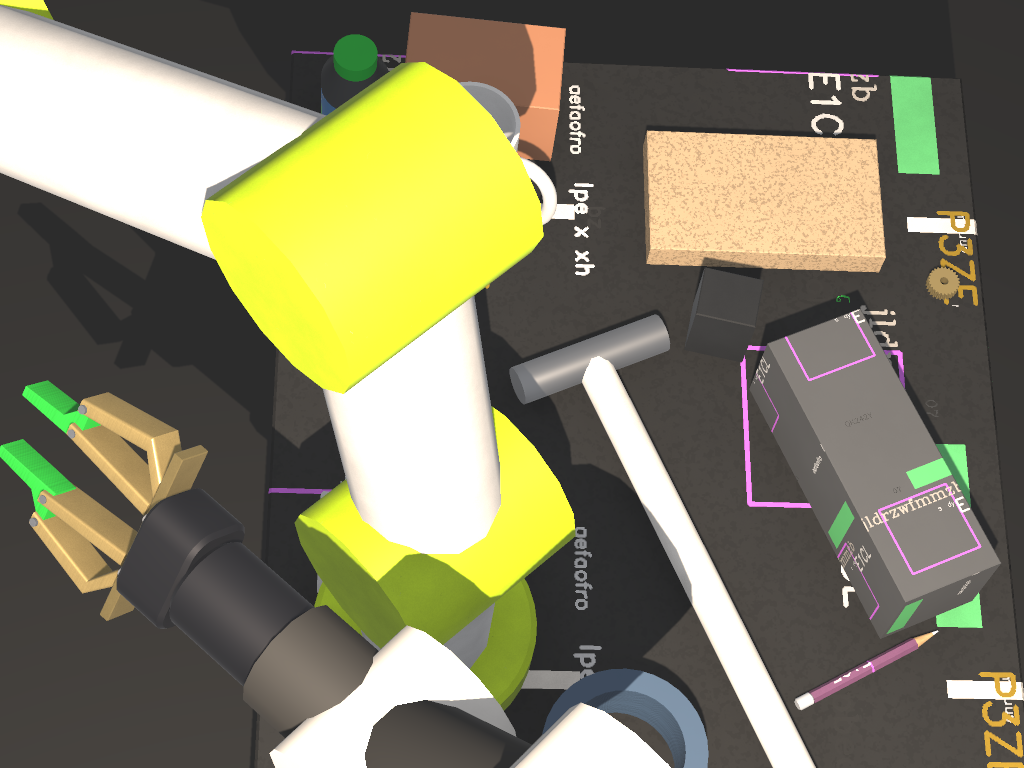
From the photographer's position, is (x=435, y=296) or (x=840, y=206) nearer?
(x=435, y=296)

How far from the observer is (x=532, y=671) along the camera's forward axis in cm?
144.1

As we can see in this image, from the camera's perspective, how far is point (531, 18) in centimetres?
255.1

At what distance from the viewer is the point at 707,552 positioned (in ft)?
4.806

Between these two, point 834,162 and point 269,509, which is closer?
point 269,509

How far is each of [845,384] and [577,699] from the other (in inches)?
10.96

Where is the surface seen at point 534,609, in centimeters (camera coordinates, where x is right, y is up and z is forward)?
(1.5, -14.5, 142.5)

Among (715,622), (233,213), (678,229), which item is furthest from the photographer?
(678,229)

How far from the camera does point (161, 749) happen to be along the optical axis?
215.4 centimetres

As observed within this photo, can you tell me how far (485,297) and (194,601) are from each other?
0.554 m

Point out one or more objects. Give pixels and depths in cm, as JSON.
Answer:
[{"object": "pencil", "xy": [861, 671], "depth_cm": 144.9}, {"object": "box", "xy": [872, 473], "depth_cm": 143.8}]

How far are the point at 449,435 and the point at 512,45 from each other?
1.676 feet

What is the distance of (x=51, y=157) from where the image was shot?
1098 mm

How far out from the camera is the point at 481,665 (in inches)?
55.24

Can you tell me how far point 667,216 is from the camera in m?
1.566

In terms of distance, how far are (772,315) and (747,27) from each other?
1070 millimetres

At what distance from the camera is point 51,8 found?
2.509 meters

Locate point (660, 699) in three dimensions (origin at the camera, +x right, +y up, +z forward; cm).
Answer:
(9.3, -19.8, 138.8)
